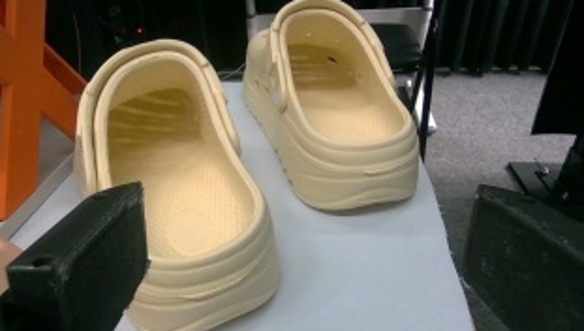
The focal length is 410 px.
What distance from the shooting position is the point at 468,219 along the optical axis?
1.219 meters

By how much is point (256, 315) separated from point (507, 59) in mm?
2295

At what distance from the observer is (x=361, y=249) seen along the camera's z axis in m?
0.247

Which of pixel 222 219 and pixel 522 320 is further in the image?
pixel 222 219

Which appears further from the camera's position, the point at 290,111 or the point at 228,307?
the point at 290,111

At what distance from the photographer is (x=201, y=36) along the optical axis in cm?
172.1

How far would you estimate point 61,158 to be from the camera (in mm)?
348

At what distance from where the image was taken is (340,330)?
0.656ft

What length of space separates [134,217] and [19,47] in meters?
0.259

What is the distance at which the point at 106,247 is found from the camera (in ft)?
0.239

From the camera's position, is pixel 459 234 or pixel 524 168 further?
pixel 524 168

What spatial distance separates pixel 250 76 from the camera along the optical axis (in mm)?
416

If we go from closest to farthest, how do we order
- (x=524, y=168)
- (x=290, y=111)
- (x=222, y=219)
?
(x=222, y=219), (x=290, y=111), (x=524, y=168)

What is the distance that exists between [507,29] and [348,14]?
205.7 cm

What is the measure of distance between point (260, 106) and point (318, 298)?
0.689 feet

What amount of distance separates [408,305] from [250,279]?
86 millimetres

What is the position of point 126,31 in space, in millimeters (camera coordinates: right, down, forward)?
(-806, -653, 1965)

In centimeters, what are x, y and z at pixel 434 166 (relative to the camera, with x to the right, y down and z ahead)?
(49.4, 0.5, 145.9)

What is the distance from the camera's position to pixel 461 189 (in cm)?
134.3

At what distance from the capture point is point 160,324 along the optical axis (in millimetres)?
181

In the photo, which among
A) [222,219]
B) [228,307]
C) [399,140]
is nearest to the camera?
[228,307]

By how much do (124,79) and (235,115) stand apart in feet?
0.568

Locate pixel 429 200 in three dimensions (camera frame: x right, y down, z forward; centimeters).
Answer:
(9.3, 2.4, 28.5)
